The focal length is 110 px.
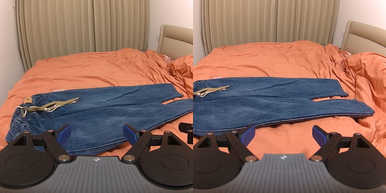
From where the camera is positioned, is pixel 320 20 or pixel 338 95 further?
pixel 320 20

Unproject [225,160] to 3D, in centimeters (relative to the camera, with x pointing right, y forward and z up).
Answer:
(-3.6, 4.7, -3.6)

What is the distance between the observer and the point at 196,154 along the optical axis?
0.141ft

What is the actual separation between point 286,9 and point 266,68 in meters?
1.521

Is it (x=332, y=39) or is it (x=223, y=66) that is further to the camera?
(x=332, y=39)

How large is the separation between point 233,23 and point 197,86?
5.040 feet

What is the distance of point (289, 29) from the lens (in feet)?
5.532

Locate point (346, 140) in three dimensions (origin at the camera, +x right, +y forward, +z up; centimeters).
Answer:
(4.9, 8.0, -3.7)

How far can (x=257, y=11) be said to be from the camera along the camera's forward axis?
1357mm

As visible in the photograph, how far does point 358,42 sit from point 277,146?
173.9 cm

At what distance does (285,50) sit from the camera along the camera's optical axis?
104.7 centimetres

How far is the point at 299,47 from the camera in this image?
3.698ft

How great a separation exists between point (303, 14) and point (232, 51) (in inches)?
56.18

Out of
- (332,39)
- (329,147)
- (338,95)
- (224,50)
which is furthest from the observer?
(332,39)

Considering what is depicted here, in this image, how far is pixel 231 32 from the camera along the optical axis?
143.0 centimetres

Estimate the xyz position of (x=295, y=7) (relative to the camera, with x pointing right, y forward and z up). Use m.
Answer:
(0.125, 1.468, 1.553)

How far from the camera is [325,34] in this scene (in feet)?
6.150

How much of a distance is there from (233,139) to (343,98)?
57.3 centimetres

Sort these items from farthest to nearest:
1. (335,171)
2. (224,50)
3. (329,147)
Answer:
(224,50) → (329,147) → (335,171)

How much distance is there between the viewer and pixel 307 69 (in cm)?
73.3

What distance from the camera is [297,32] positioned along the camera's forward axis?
1.749 m

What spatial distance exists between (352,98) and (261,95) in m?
0.478

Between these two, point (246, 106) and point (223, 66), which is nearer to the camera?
point (246, 106)
